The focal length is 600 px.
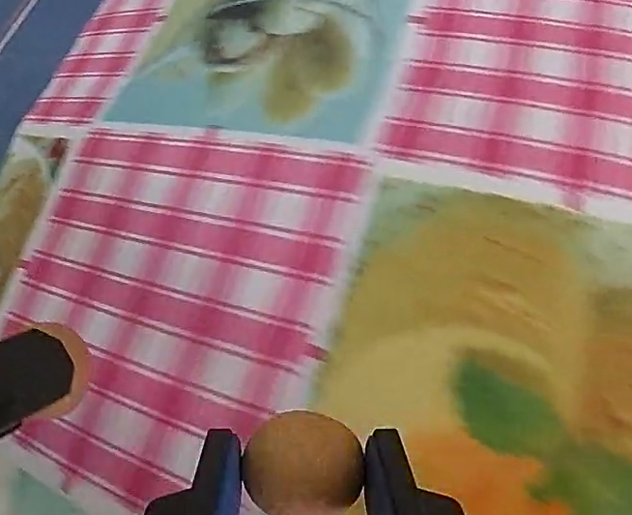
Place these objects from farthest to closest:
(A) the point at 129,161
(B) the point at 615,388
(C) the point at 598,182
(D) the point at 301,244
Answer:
(A) the point at 129,161, (D) the point at 301,244, (C) the point at 598,182, (B) the point at 615,388

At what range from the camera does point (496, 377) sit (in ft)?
0.478

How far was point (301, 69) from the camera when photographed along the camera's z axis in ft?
0.687

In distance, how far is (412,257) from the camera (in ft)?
0.546

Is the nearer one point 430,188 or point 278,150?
point 430,188

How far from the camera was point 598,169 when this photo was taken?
159 mm

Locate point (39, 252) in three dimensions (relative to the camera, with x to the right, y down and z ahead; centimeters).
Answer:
(-10.9, -0.3, 21.5)

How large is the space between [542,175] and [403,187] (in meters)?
0.042

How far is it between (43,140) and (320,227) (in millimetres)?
144

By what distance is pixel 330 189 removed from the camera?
0.600 ft

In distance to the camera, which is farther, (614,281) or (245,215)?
(245,215)

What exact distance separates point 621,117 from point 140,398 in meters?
0.173

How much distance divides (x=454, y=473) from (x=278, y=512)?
4.9cm

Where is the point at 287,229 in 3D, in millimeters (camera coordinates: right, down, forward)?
(-9, -8, 183)

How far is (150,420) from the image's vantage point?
0.558 feet

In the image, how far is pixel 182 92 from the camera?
0.223m

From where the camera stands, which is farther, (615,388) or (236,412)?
(236,412)

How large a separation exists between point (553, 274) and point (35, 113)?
23.3 cm

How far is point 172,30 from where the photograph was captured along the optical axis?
0.802 feet

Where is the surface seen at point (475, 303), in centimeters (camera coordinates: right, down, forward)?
(4.3, 1.2, 15.5)

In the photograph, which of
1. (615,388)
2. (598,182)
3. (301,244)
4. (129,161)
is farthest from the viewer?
(129,161)

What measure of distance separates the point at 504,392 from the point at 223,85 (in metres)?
0.150

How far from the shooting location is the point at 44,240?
0.711 feet
